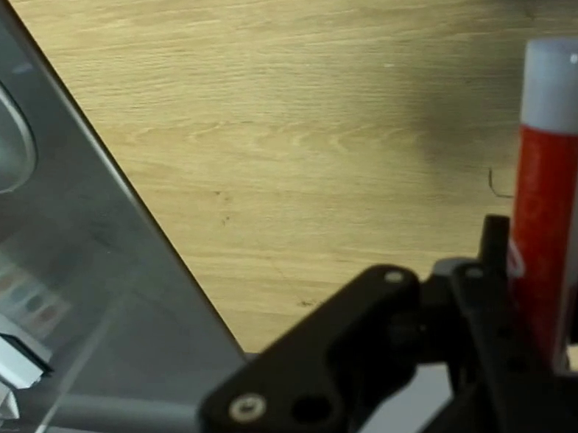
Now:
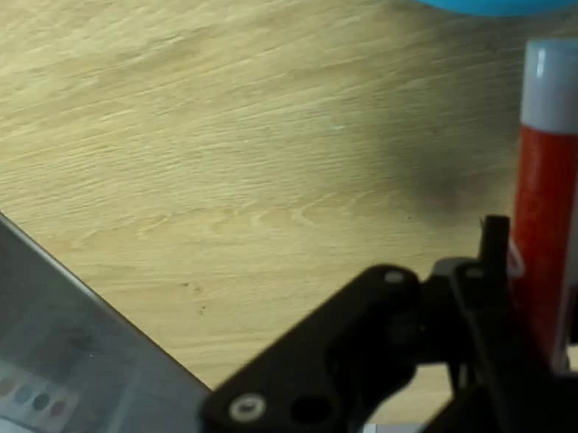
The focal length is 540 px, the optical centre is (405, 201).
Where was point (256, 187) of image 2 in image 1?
[305, 109]
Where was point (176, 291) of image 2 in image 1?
[207, 198]
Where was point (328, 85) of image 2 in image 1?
[388, 26]
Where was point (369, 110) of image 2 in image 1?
[418, 54]
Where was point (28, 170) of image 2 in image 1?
[109, 61]
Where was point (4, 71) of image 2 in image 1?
out of view
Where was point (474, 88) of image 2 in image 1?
[509, 49]
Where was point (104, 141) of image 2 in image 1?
[185, 45]
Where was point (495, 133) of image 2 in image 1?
[518, 91]
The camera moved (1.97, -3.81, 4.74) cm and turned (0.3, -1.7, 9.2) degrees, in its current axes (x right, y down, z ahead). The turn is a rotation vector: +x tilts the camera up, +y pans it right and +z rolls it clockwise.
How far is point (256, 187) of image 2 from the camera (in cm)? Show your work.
Match in image 1: (305, 109)
Lens distortion: small
Without the rotation = (305, 109) rotated by (-0.3, 1.7, -9.2) degrees = (308, 128)
Shift in y = 128 - 187 = -59 px
Pixels from centre = 128 - 201 = -73 px
Depth = (focal length * move down - pixels from centre * move ahead) / shift = (540 * (-3.81) - (-73) * 4.74) / (-59) = (-2057.4 - (-346.02)) / (-59) = -1711.38 / (-59) = 29.0 cm
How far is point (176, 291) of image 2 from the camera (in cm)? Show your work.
Match in image 1: (207, 198)
Lens distortion: small
Without the rotation = (207, 198) rotated by (-0.3, 1.7, -9.2) degrees = (227, 231)
Shift in y = 231 - 291 = -60 px
Pixels from centre = 231 - 201 = 30 px
Depth = (focal length * move down - pixels from centre * move ahead) / shift = (540 * (-3.81) - 30 * 4.74) / (-60) = (-2057.4 - 142.2) / (-60) = -2199.6 / (-60) = 36.7 cm
